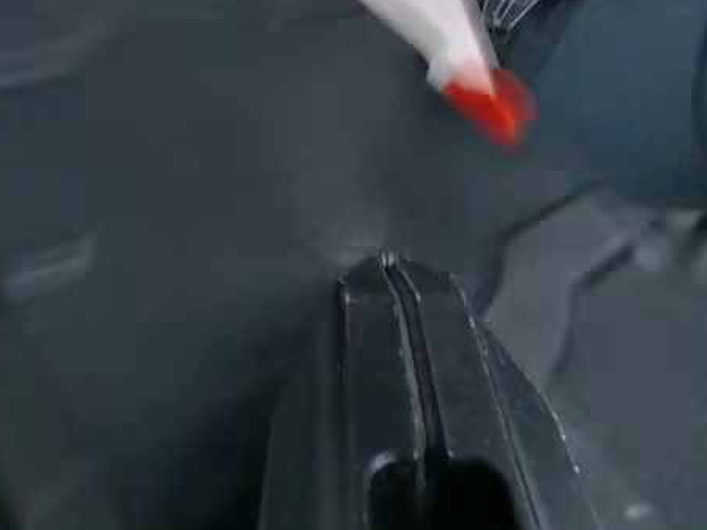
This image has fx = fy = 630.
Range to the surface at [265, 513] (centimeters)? about 5.9 centimeters
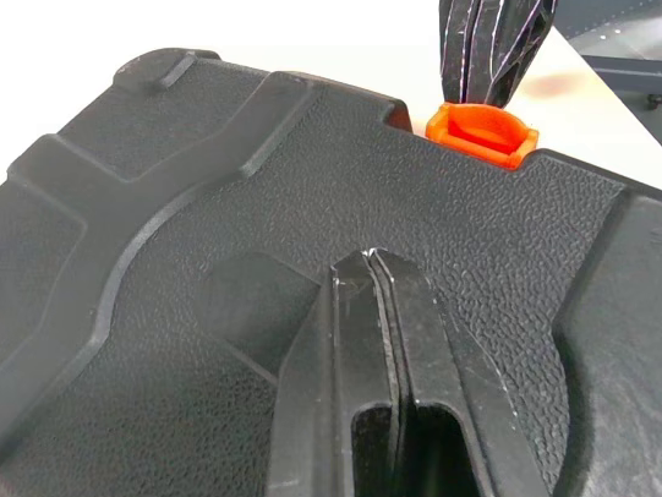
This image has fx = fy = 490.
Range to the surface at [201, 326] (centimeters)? about 11.0 centimeters
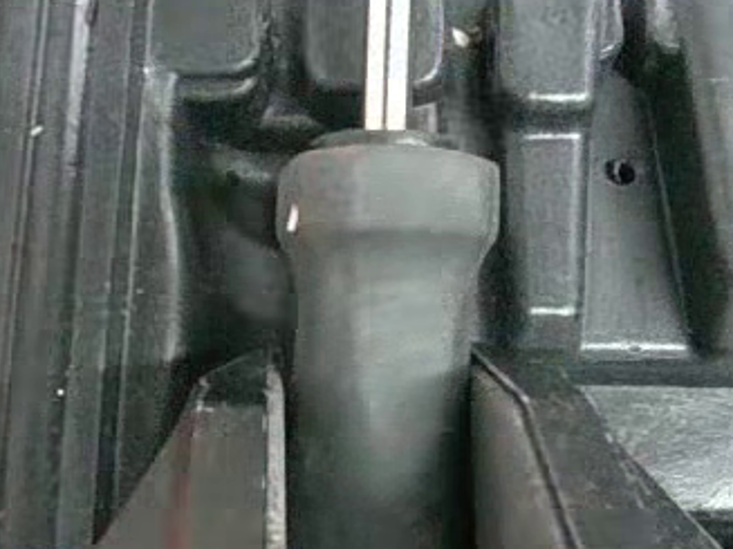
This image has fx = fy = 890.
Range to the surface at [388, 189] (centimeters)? about 11.3 centimeters
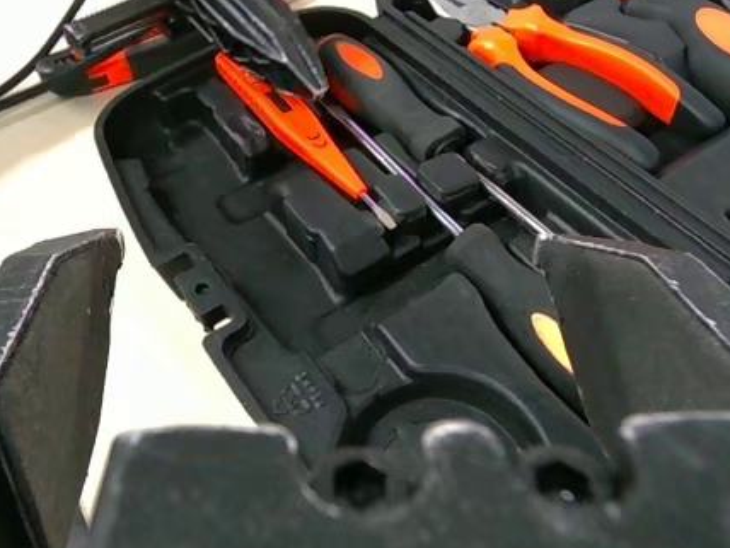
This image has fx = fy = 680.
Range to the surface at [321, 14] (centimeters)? about 30.7 centimeters
